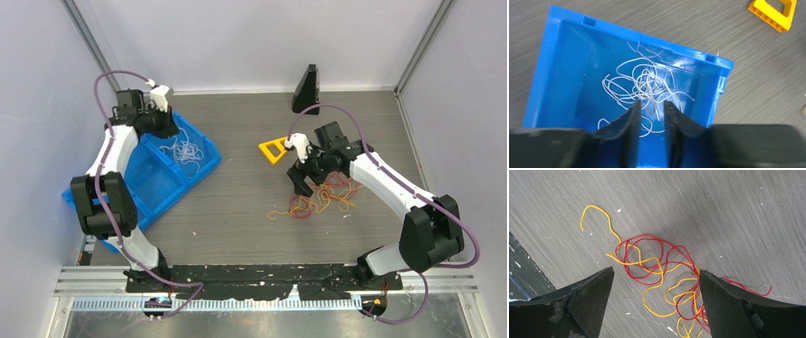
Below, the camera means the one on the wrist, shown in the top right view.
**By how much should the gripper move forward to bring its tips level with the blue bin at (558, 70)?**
Roughly 34 mm ahead of the tips.

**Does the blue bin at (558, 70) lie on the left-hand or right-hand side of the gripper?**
The answer is left.

